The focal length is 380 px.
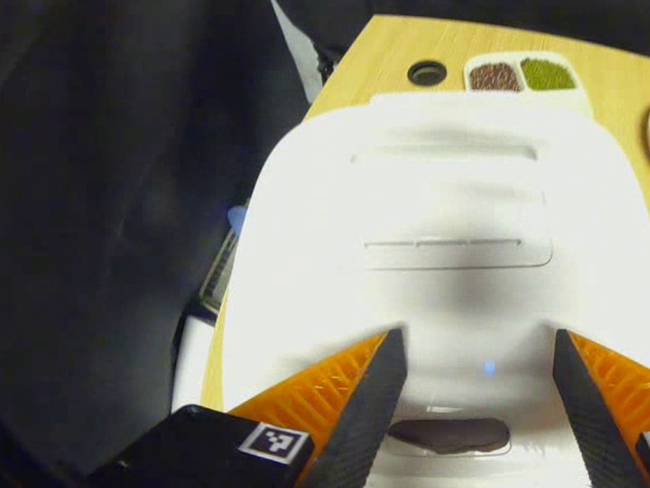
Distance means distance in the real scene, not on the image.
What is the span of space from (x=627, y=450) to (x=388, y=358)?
0.10 metres

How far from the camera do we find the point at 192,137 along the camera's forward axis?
768 millimetres

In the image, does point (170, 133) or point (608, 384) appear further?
point (170, 133)

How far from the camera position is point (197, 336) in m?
0.86

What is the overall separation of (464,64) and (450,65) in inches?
0.80

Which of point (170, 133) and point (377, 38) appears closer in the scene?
point (377, 38)

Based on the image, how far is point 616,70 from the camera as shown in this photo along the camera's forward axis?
1.164 feet

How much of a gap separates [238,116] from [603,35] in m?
0.85

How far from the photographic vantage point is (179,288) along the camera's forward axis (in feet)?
2.85

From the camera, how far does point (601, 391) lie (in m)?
0.09

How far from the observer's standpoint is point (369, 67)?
49.3 centimetres

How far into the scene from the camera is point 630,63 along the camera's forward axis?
35.0 centimetres

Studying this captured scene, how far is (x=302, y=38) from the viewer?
0.92 metres

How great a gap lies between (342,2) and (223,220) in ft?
2.27

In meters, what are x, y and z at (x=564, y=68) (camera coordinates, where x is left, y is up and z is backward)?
(-0.304, 0.270, -0.366)

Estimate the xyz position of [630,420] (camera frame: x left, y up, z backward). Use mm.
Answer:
(-73, -60, -65)

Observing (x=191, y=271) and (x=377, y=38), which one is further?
(x=191, y=271)

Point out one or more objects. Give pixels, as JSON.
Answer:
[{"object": "white rice cooker", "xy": [453, 261]}, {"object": "dark button", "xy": [450, 435]}]
